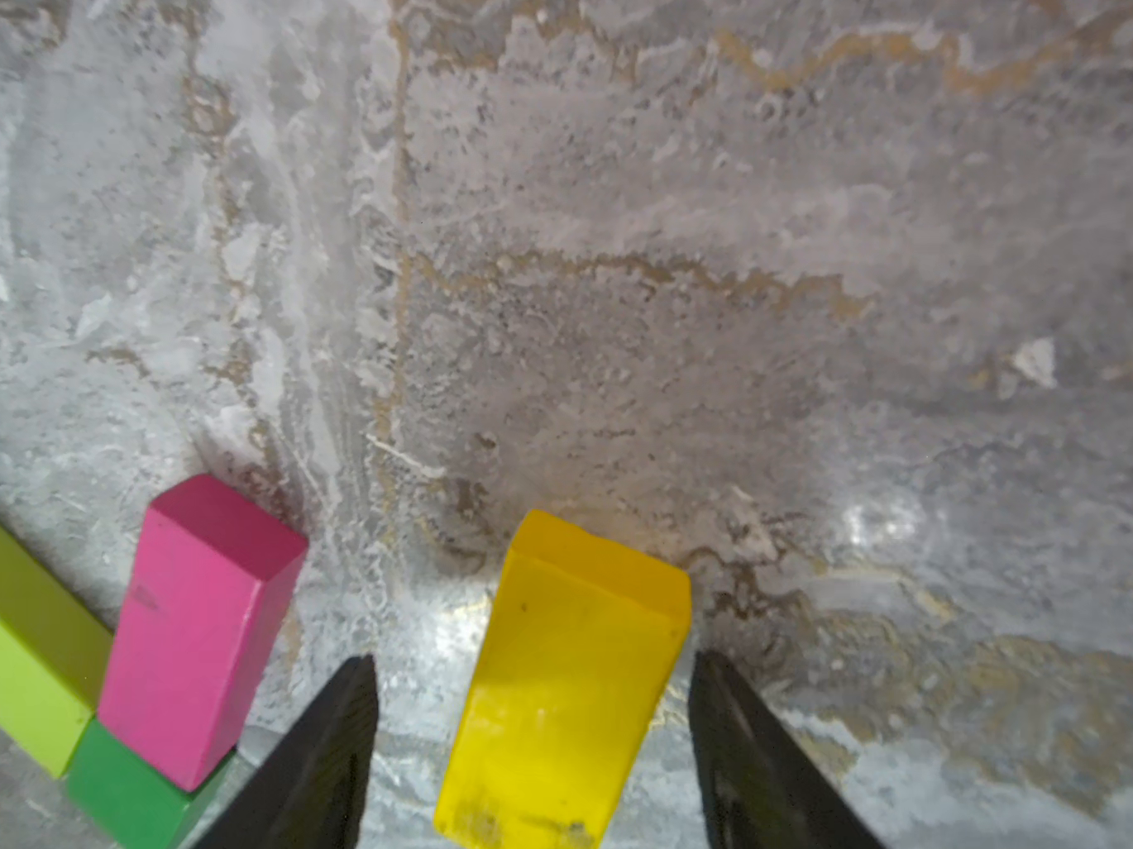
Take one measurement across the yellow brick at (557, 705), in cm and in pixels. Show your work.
True size ≈ 3.0 cm
Edges: (473, 672), (643, 739)
Size in the image = sqrt((643 - 473)^2 + (739 - 672)^2) = 183 px
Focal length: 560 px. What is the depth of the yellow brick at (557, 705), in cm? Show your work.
Depth = focal length * true size / size in the image = 560 * 3.0 / 183 = 9.2 cm
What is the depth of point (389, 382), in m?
0.11
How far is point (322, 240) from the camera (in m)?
0.10
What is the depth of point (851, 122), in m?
0.08
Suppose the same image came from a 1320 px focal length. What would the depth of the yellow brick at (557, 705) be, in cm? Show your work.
Depth = focal length * true size / size in the image = 1320 * 3.0 / 183 = 21.6 cm
